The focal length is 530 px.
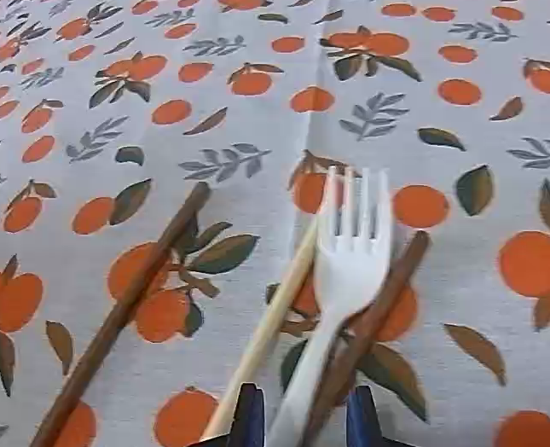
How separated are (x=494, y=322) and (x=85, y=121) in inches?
8.85

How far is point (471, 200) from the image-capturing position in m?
0.18

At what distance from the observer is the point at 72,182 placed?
233mm

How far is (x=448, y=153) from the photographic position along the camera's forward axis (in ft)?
0.66

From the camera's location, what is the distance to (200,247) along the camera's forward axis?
0.622 ft

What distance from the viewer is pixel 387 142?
0.21 m

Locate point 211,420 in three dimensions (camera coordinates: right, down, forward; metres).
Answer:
(-0.019, 0.056, 0.142)

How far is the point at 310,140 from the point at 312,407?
118 millimetres

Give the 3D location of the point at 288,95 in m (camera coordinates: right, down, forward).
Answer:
(0.006, -0.061, 0.247)

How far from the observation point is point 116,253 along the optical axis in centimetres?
19.5

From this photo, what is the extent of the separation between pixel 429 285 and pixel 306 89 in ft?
0.41

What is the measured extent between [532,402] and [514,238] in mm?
61

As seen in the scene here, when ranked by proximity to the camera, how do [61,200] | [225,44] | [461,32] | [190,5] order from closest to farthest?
[61,200] < [461,32] < [225,44] < [190,5]

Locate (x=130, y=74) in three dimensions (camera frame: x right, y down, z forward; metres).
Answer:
(-0.086, -0.089, 0.295)

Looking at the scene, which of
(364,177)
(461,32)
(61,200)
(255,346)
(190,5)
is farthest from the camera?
(190,5)

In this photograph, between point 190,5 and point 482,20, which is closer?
point 482,20

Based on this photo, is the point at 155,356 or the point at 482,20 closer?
the point at 155,356

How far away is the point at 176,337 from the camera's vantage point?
0.17 m

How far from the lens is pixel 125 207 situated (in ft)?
0.69

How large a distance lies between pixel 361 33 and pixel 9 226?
0.21 m

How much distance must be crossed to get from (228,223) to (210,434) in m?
0.08

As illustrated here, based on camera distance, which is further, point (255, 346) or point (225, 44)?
point (225, 44)

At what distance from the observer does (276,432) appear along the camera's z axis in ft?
0.44
